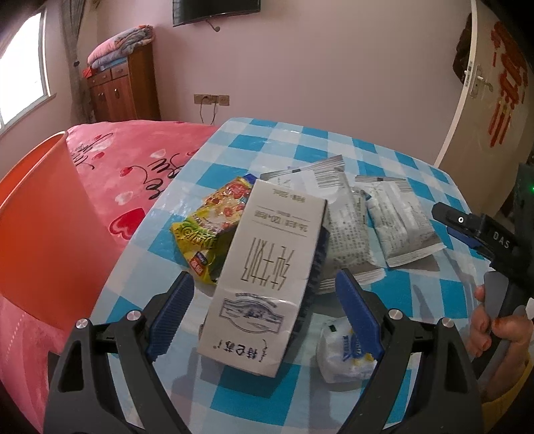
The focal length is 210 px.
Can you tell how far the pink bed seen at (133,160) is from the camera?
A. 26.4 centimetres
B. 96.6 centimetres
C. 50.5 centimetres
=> C.
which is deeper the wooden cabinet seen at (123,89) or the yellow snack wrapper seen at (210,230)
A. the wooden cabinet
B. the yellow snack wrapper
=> A.
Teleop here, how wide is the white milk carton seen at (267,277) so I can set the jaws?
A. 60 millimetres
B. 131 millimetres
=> A.
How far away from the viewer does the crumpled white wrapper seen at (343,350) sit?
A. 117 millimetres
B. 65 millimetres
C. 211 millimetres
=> A.
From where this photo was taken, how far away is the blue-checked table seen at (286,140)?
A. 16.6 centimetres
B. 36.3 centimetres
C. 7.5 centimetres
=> B.
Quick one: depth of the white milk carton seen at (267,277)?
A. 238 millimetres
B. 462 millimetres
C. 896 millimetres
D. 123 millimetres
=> D.
